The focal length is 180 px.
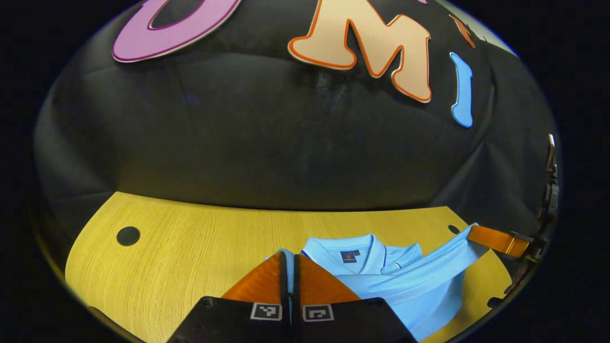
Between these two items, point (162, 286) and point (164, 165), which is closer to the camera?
point (162, 286)

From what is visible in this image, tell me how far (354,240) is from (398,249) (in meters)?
0.102

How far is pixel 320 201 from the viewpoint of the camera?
1.205 ft

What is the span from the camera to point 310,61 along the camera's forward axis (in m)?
0.220

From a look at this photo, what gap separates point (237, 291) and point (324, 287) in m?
0.049

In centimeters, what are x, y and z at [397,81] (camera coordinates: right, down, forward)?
(17.6, -19.1, 26.7)

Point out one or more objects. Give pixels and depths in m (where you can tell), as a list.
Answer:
- light blue polo shirt (384, 272)
- hem (441, 257)
- wooden table (192, 255): 0.202 m
- black cloth wall (271, 142): 0.274 m
- tabletop (128, 236)

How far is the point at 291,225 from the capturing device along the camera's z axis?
0.326 m

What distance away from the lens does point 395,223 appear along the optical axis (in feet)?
1.273

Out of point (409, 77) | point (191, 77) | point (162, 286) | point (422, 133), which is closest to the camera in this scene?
point (162, 286)

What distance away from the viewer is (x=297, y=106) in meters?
0.254

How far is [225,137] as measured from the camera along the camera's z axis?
0.250 m

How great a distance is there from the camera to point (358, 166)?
34.0 centimetres

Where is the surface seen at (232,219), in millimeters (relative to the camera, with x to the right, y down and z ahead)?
(-132, 100, 301)

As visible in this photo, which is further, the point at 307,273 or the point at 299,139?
the point at 299,139

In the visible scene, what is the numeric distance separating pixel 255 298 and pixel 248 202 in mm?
272

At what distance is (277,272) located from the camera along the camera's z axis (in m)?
0.097

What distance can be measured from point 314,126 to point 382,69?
0.575 feet
